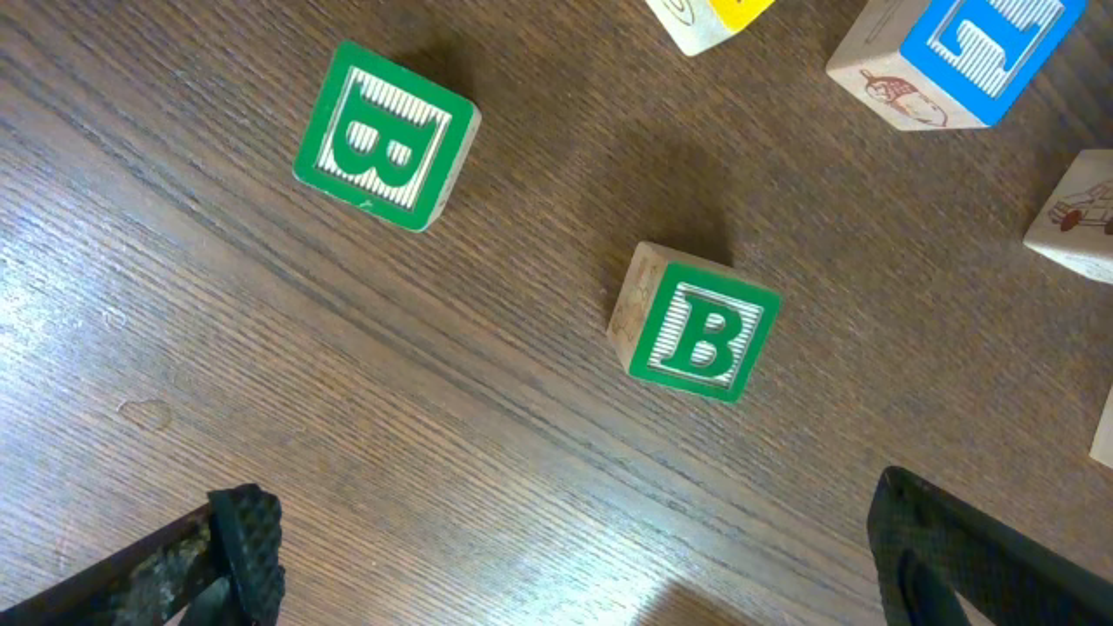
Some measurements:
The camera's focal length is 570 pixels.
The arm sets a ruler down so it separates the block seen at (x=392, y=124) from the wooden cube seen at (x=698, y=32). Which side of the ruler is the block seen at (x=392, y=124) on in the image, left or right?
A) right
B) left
B) left
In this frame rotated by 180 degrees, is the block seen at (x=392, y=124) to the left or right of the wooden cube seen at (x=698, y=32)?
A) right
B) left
A) right
